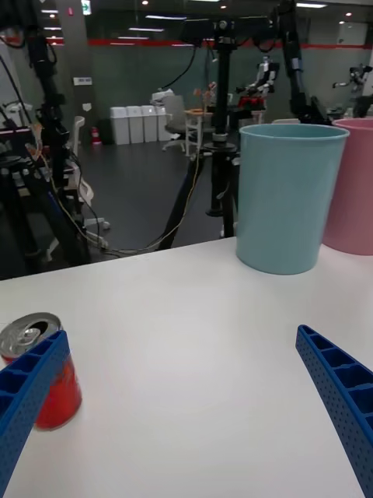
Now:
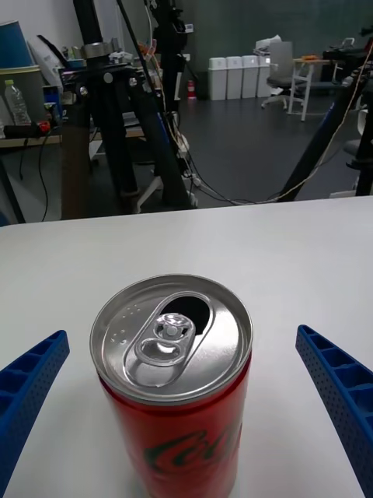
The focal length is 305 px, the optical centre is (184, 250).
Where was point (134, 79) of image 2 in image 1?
[26, 170]
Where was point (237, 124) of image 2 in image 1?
[141, 166]
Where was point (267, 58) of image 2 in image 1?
[163, 108]
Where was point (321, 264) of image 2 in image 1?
[151, 294]
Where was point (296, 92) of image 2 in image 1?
[192, 137]
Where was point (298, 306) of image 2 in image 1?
[131, 321]
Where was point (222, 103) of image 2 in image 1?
[127, 147]
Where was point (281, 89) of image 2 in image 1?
[178, 135]
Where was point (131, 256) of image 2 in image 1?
[28, 306]
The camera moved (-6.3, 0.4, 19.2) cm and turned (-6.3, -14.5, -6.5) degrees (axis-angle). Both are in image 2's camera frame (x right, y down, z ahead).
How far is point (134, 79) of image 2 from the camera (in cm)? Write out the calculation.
Same point in image 1: (26, 170)
Lens distortion: small
Without the rotation = (26, 170) rotated by (6.3, 14.5, 6.5) degrees = (121, 129)
Shift in y = 129 - 79 = 50 px
Pixels from centre = 129 - 250 = -121 px
Depth = (focal length · move down - pixels from centre · move ahead) / shift = (305 · 0.4 - (-121) · 19.2) / 50 = (122 - (-2323.2)) / 50 = 2445.2 / 50 = 48.9 cm
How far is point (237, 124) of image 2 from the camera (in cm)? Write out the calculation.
Same point in image 1: (141, 166)
Lens distortion: small
Without the rotation = (141, 166) rotated by (6.3, 14.5, 6.5) degrees = (231, 128)
Shift in x = 231 - 237 = -6 px, too small to triangulate
Depth ≈ 437.7 cm
